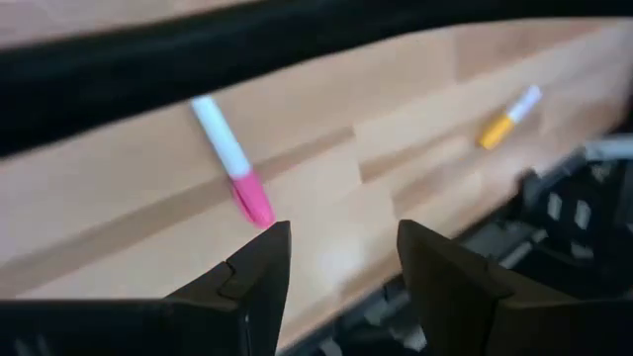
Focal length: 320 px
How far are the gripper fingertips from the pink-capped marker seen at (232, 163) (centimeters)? I estimate 8.1 cm.
